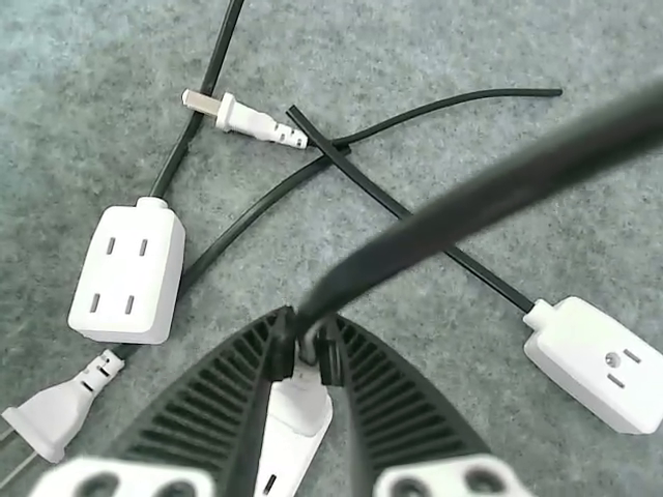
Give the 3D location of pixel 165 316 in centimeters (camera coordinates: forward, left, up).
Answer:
(17.2, 6.5, -2.5)

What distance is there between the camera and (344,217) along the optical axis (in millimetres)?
204

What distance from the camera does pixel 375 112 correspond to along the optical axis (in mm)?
221

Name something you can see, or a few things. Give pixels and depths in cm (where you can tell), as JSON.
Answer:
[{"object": "white double socket block", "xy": [127, 271], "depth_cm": 16.8}, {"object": "thick black rubber cord", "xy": [487, 186]}, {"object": "white single socket block", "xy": [585, 362], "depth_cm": 17.5}]

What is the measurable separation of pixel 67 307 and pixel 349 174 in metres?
0.126

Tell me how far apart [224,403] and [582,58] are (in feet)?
0.798

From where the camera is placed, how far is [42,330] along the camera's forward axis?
0.594 ft

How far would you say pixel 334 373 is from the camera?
115 mm

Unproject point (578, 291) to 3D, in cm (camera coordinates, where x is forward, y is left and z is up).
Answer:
(20.4, -10.3, -1.8)

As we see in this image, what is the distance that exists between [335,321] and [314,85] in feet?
0.454

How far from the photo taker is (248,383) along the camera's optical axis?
9.9cm

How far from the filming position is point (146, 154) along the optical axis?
20.5 centimetres

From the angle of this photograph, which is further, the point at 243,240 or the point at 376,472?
the point at 243,240

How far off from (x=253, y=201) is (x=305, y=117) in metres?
0.043

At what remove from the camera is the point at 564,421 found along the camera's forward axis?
18.8 centimetres

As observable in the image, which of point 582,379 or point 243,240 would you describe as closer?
point 582,379

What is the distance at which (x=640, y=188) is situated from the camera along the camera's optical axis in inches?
8.69

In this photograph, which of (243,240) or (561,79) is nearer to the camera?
(243,240)
